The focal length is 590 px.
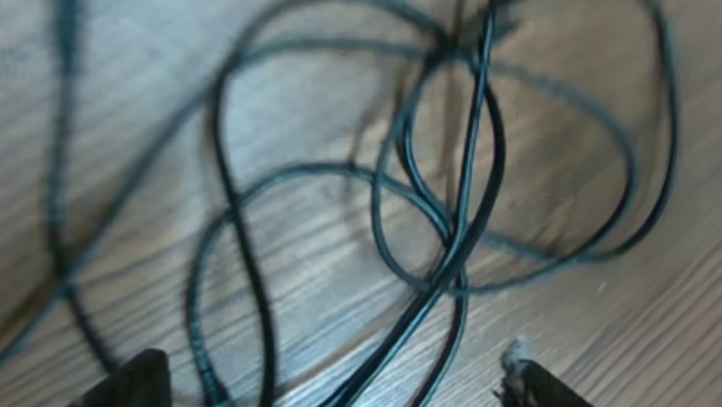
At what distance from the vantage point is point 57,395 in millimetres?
231

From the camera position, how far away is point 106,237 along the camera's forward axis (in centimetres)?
23.1

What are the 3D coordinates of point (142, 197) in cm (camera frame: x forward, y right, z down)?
(23.4, -8.8, -0.3)

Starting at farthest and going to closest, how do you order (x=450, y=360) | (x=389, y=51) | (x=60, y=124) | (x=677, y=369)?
(x=677, y=369)
(x=450, y=360)
(x=389, y=51)
(x=60, y=124)

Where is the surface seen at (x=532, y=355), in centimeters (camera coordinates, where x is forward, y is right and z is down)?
(30.9, 8.8, 7.8)

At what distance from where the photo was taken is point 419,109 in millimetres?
273

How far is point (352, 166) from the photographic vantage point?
0.265m

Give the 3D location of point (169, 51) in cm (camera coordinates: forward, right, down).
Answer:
(23.2, -7.7, -6.1)

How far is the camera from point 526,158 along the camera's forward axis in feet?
0.973

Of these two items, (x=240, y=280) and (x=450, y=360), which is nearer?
(x=240, y=280)

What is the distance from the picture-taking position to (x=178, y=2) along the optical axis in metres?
0.232

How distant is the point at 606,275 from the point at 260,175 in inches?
7.70

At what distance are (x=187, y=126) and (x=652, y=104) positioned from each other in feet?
0.806

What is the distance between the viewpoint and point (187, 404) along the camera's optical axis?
0.817 ft

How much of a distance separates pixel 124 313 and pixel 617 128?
0.850ft

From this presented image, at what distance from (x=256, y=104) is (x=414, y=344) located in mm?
134

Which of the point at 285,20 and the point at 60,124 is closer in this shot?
the point at 60,124

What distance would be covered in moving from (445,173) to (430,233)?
2.9cm

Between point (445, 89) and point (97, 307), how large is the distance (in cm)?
17.8

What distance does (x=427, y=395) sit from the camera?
28.8cm

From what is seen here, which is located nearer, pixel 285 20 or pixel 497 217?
pixel 285 20

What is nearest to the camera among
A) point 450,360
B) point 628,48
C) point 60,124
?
point 60,124

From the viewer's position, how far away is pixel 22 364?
0.738ft
